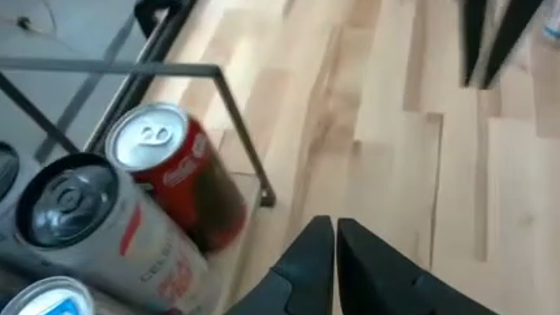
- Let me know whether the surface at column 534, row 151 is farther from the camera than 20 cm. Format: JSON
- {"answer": true}
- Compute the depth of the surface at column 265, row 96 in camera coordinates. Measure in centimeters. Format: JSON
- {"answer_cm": 49.7}
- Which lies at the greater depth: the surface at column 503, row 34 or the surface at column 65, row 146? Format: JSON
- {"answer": "surface at column 65, row 146"}
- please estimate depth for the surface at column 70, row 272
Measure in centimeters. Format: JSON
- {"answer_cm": 21.1}
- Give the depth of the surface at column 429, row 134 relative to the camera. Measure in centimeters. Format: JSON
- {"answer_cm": 42.2}
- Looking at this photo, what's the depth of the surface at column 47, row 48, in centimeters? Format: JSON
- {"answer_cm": 212.5}
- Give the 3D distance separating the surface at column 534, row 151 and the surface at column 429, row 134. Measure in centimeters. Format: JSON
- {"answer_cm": 9.7}
